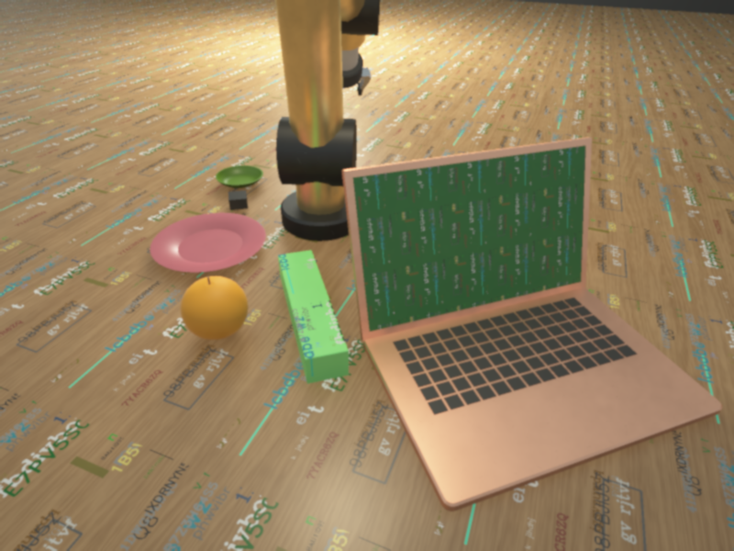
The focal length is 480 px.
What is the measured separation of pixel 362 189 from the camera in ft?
1.728

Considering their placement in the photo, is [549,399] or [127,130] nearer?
[549,399]

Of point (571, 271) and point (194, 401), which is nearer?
point (194, 401)

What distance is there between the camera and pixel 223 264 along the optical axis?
69.9 cm

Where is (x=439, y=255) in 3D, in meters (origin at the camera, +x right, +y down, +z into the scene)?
(0.087, -0.024, 0.579)

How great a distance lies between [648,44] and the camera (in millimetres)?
2137

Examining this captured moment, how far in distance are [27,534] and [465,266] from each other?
1.646ft

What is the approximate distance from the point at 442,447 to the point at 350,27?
70.1 cm

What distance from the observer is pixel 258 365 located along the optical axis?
1.826 ft

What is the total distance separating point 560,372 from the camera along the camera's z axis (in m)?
0.537

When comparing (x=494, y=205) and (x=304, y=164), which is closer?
(x=494, y=205)

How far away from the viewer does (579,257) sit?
0.650 m

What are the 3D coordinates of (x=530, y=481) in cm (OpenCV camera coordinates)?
(14.9, 18.8, 43.9)

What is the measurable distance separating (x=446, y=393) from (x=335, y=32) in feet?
1.508

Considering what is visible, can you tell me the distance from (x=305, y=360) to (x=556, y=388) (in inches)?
10.67

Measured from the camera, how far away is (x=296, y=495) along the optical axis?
1.413 ft

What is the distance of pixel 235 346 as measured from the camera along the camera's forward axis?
58.0 centimetres
